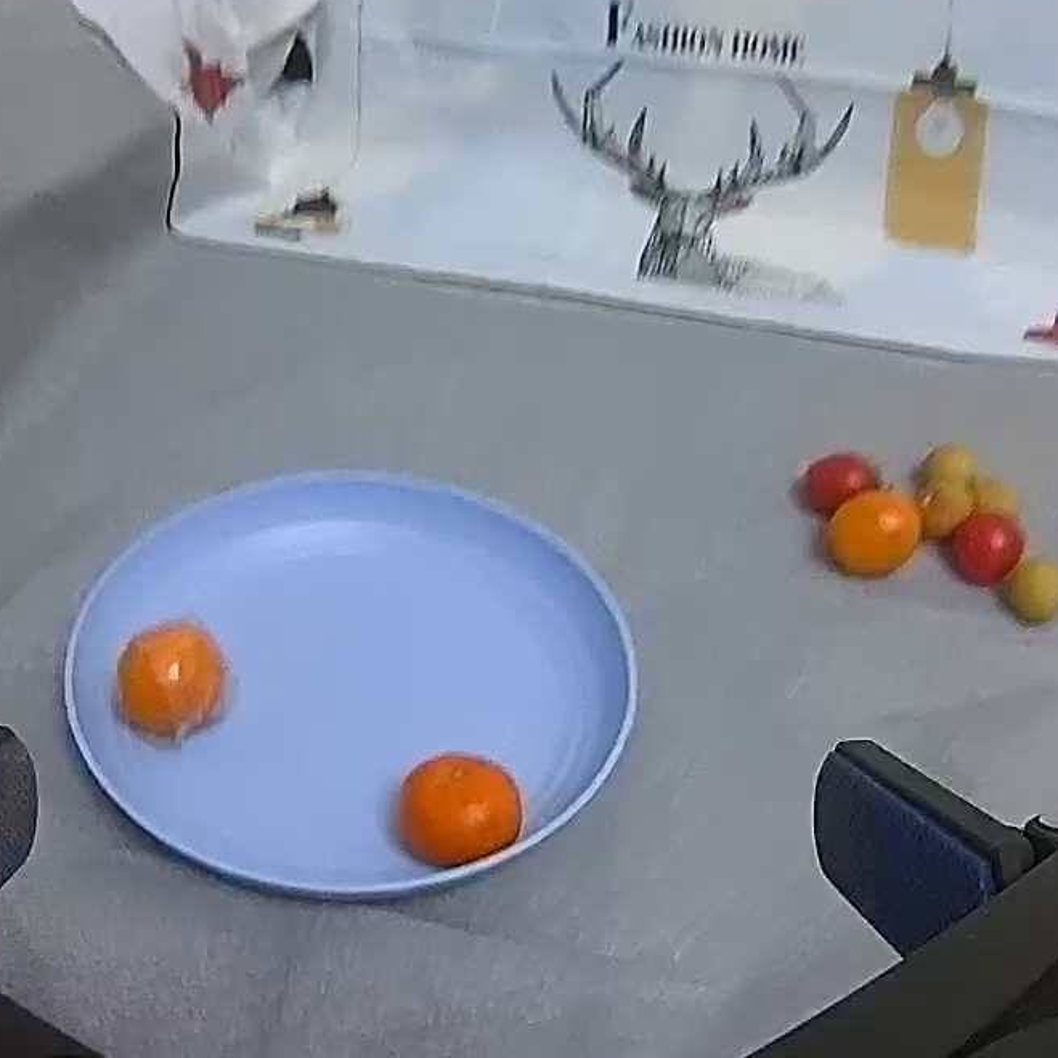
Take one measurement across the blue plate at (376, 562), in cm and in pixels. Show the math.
Real size ≈ 19.2 cm
Opposite edges: (63, 686), (636, 686)
Size in pixels = 636 - 63 = 573 px
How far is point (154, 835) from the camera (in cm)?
34.3
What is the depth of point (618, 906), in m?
0.346
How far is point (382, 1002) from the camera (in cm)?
31.8
